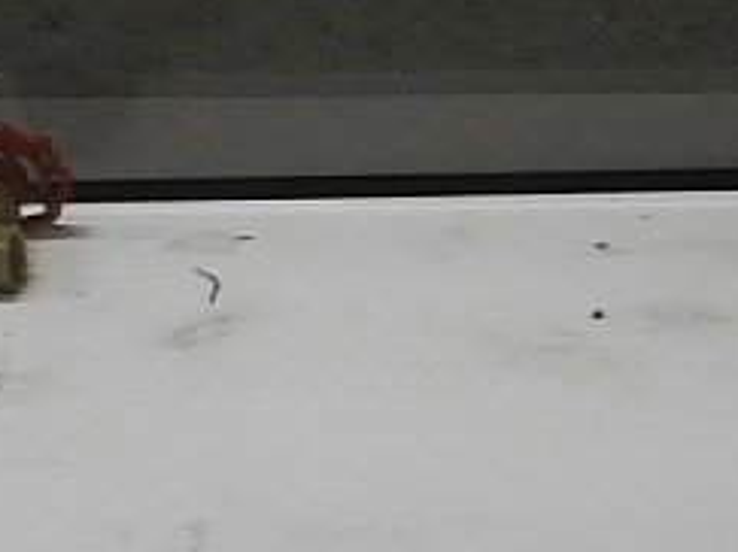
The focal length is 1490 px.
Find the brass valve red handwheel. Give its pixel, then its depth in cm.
(1, 177), 60.0 cm
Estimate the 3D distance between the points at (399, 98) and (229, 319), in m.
0.150
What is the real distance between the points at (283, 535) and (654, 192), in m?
0.295
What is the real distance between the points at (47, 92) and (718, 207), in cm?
29.4
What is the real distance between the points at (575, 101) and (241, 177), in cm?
15.2
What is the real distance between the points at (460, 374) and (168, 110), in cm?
22.0
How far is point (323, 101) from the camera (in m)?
0.652
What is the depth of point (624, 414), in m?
0.484
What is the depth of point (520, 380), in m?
0.508
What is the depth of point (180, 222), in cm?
63.7
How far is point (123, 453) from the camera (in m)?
0.464
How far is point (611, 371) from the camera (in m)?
0.511
